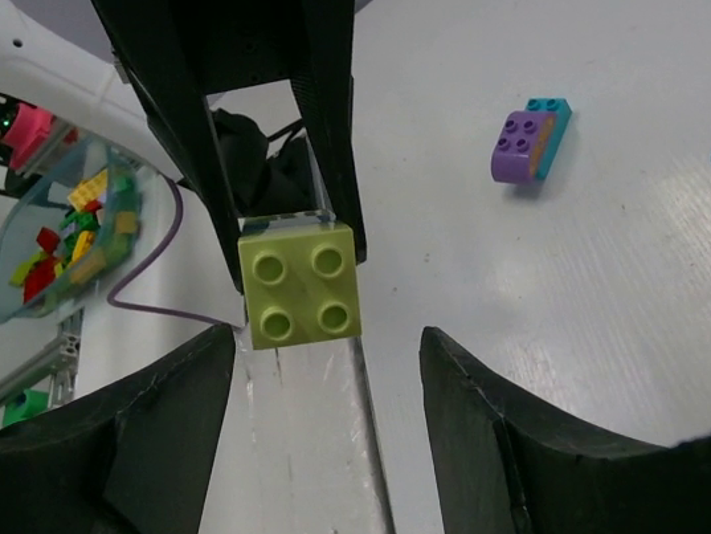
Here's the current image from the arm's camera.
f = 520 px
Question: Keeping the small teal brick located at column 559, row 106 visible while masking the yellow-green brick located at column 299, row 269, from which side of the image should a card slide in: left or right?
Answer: Left

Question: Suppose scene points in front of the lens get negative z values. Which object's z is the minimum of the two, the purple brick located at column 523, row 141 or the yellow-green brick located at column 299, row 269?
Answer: The purple brick

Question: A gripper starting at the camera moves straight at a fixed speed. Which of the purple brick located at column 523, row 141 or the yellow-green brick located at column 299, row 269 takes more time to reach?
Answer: The purple brick

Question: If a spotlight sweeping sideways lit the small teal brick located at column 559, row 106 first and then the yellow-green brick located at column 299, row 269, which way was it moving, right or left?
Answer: Left

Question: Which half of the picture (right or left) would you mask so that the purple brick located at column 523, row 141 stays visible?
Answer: Left

